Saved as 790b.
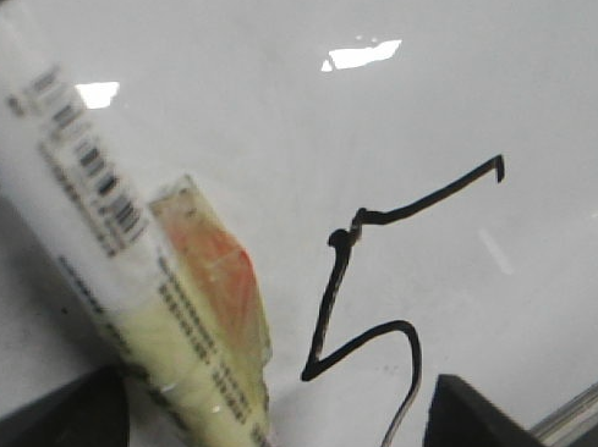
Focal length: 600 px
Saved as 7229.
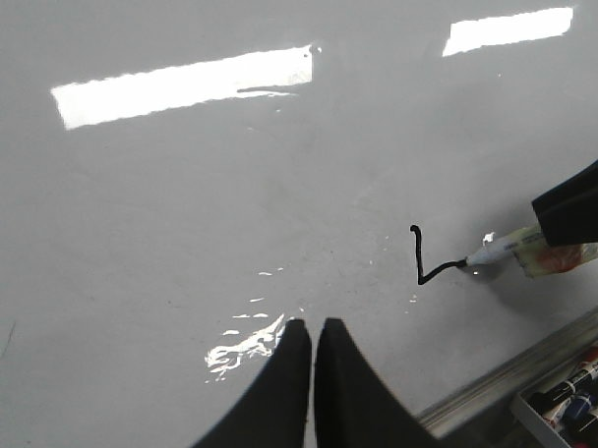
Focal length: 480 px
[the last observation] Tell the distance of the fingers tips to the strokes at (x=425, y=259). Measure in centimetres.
21.4 cm
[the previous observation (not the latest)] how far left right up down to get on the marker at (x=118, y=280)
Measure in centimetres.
2.3 cm to the left, then 3.6 cm up
